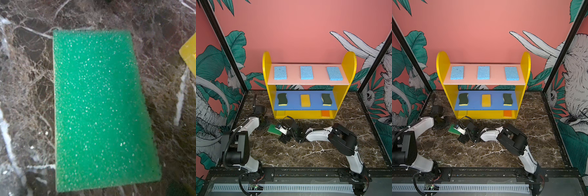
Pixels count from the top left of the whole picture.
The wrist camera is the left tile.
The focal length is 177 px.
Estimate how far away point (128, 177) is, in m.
0.130
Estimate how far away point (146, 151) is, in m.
0.139
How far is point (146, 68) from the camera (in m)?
0.168
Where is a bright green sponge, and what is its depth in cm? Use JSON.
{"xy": [100, 110], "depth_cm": 14.7}
